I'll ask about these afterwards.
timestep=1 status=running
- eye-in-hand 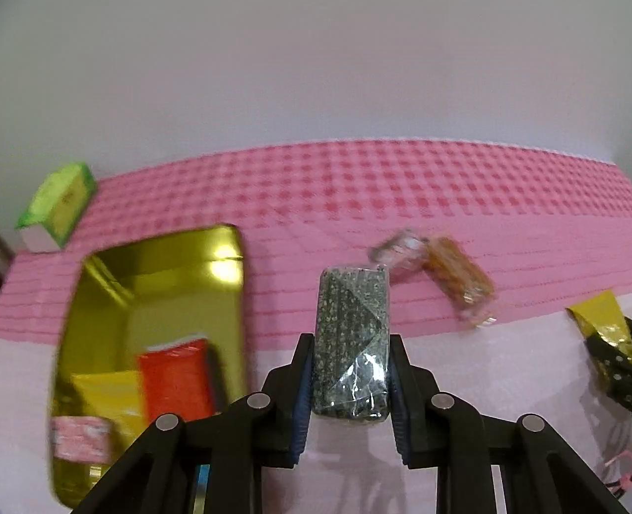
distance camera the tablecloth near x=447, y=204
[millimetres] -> Approximately 317 millimetres.
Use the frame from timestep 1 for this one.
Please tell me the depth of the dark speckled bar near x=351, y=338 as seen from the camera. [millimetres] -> Approximately 103 millimetres.
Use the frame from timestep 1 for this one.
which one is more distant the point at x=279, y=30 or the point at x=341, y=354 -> The point at x=279, y=30.
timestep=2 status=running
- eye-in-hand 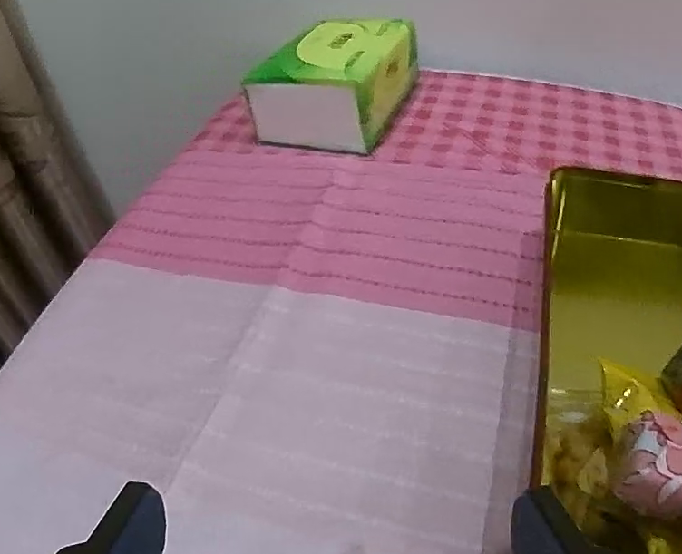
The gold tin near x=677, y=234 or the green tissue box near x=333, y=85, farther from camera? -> The green tissue box.
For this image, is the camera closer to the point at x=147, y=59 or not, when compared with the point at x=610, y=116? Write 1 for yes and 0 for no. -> 0
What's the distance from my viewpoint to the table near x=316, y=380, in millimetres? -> Approximately 266 millimetres.
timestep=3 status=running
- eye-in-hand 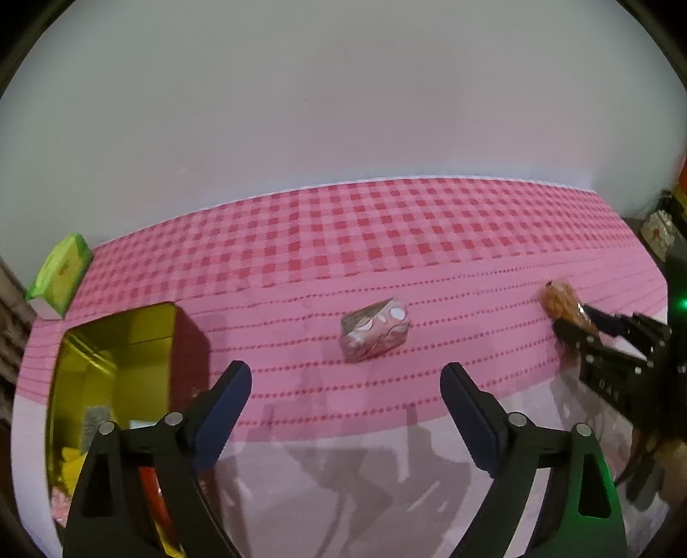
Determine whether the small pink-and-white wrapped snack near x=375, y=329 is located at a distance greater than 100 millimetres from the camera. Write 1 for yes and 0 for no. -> 1
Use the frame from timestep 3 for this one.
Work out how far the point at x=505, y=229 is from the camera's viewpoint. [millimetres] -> Approximately 265 millimetres.
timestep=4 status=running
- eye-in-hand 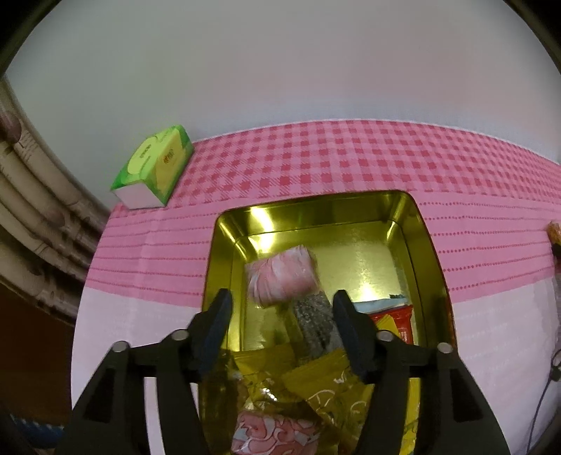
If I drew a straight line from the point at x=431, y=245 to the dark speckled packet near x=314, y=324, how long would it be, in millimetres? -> Approximately 102 millimetres.
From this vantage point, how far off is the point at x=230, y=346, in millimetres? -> Approximately 164 millimetres.
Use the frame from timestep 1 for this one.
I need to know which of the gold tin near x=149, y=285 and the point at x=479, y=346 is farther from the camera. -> The gold tin near x=149, y=285.
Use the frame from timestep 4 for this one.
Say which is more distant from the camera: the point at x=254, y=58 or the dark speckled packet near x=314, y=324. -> The point at x=254, y=58.
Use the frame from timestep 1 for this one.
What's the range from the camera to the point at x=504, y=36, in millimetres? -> Approximately 273 millimetres.
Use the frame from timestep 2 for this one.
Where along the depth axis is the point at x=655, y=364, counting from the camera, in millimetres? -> Approximately 242 millimetres.
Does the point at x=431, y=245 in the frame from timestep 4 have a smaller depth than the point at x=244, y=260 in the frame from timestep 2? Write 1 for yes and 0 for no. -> 1
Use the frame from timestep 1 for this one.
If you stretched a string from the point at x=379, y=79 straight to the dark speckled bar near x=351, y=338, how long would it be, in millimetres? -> Approximately 363 millimetres.
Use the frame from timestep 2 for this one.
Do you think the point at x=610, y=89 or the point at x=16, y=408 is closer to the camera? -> The point at x=16, y=408.
